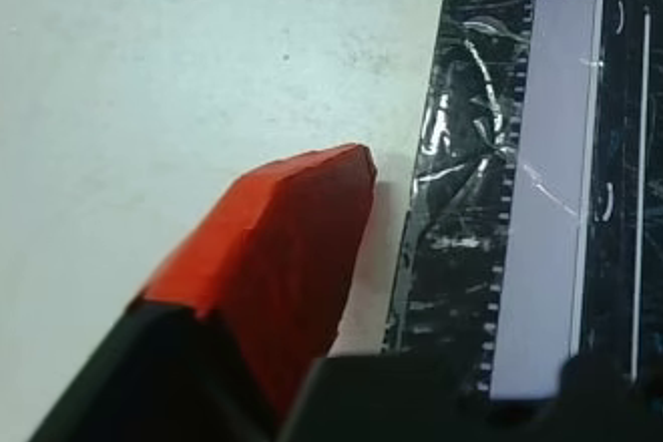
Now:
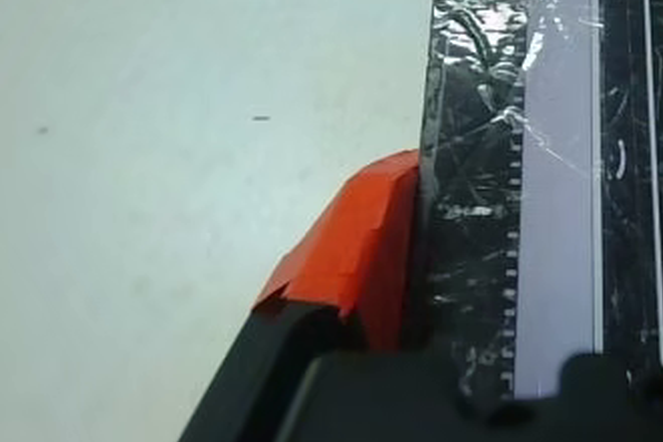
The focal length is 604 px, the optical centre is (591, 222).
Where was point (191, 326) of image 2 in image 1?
[107, 49]
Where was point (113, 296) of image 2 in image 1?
[37, 29]
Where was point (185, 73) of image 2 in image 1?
out of view
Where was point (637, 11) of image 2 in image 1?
moved
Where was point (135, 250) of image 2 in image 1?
out of view
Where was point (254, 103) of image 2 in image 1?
out of view
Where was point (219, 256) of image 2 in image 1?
out of view
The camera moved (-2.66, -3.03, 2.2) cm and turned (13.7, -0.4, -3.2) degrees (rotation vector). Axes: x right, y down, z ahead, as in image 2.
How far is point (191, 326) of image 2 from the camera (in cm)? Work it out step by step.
Match in image 1: (107, 49)
Lens distortion: small
With the camera's turn undone = (107, 49) rotated by (-13.7, 0.4, 3.2) degrees = (140, 173)
Disparity in y = 173 - 326 = -153 px
Pixels from centre = 173 - 222 = -49 px
Depth = (focal length · move down - pixels from centre · move ahead) / disparity = (604 · (-3.03) - (-49) · 2.2) / (-153) = (-1830.12 - (-107.8)) / (-153) = -1722.32 / (-153) = 11.3 cm
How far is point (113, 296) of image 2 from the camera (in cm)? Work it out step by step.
Match in image 1: (37, 29)
Lens distortion: too large to triangulate
Depth ≈ 11.3 cm
